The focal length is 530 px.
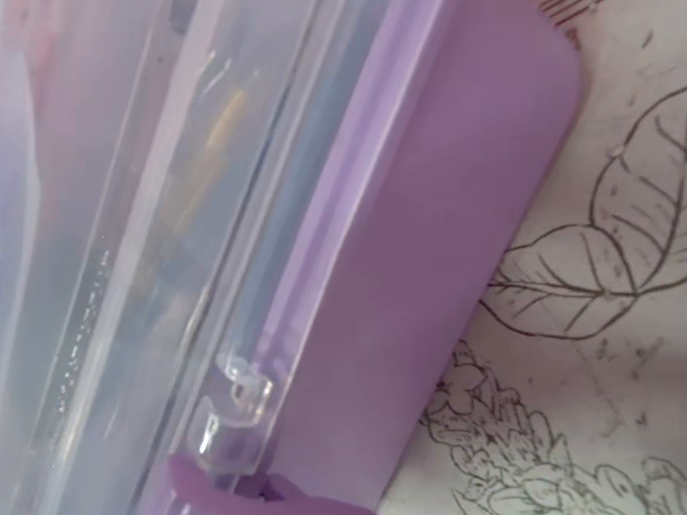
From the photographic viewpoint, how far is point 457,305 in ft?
0.489

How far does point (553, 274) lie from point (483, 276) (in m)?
0.016

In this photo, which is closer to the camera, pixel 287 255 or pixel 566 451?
pixel 287 255

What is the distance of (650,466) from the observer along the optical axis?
126 mm

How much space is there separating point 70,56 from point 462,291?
108mm

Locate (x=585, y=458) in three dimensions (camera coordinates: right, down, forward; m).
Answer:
(0.053, 0.043, 0.134)

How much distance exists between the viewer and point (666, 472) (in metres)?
0.124

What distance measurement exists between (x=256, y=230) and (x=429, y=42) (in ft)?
0.120

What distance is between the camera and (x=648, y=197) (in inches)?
5.26

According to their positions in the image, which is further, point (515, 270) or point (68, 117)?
point (515, 270)

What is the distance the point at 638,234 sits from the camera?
13.4 cm

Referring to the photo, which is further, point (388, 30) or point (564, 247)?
point (564, 247)

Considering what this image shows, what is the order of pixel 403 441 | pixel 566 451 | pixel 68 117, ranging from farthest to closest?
pixel 403 441 > pixel 566 451 > pixel 68 117

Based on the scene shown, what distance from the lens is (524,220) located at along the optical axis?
151 mm

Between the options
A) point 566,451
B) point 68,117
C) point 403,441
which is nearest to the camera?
point 68,117

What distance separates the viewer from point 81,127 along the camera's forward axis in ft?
0.248

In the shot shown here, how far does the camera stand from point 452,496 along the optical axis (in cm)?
15.4

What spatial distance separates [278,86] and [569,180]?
9.1cm

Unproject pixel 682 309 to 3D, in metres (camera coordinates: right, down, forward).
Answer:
(0.068, 0.010, 0.127)

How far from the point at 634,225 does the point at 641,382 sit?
32 mm

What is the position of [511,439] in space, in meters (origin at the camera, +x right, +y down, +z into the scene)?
(0.041, 0.043, 0.145)

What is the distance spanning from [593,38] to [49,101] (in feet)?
0.423

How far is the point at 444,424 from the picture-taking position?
15.8cm
